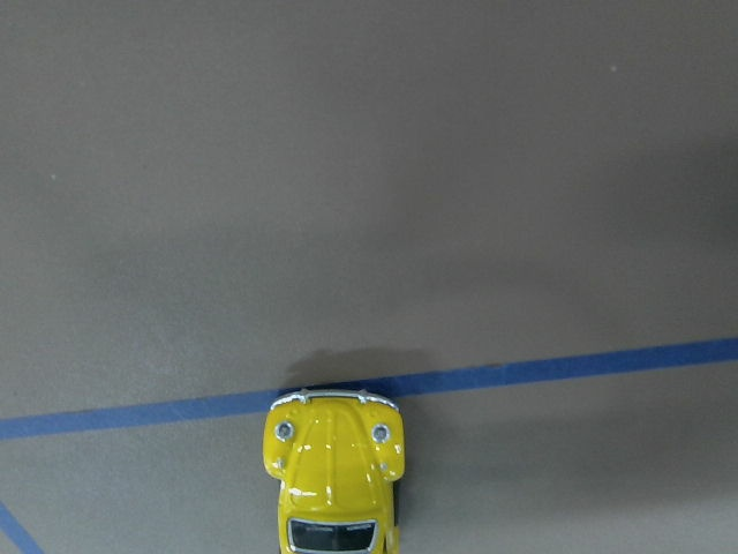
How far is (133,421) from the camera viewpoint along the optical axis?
0.201 metres

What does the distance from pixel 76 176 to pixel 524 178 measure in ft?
0.413

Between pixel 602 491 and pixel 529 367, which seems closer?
pixel 529 367

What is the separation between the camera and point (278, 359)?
0.185m

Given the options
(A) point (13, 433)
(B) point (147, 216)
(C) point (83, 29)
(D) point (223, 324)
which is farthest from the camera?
(A) point (13, 433)

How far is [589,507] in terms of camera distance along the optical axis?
0.741 ft

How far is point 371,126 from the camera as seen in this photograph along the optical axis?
0.468 ft

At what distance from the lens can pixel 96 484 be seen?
0.221 metres

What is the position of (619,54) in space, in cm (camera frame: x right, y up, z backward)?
(6.2, 5.6, -13.3)

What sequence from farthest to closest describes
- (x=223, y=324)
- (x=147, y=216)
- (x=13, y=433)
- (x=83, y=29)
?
(x=13, y=433), (x=223, y=324), (x=147, y=216), (x=83, y=29)

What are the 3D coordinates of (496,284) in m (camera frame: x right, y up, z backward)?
(0.040, -0.002, -0.168)

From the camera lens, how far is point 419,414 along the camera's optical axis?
0.198 meters

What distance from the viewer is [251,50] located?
0.133 metres

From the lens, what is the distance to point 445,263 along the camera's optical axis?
0.164m

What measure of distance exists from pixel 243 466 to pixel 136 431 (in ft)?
0.142

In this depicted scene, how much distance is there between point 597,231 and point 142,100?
132mm

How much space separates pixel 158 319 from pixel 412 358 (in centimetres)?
8.6

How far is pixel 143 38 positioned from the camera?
0.433 ft

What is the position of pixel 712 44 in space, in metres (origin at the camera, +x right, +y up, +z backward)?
(0.084, 0.058, -0.131)

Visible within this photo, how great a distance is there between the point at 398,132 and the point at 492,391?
10.0 cm

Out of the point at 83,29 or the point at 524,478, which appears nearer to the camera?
the point at 83,29

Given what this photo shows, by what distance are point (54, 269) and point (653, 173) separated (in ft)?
0.591

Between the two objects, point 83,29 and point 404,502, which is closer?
point 83,29
